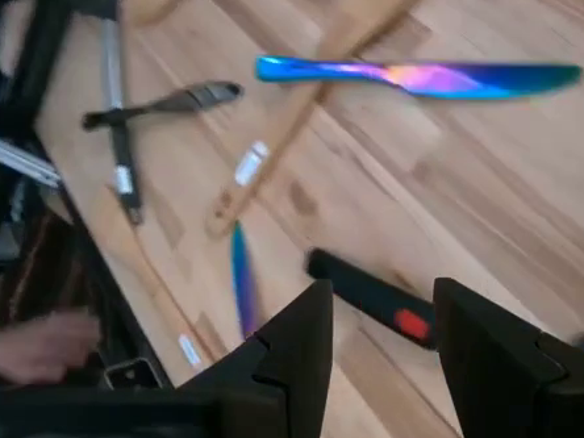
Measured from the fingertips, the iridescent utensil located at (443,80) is 194 millimeters away.
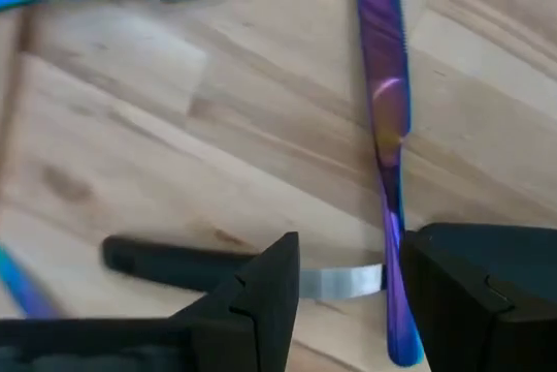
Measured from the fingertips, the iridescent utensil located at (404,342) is 105 millimeters away.
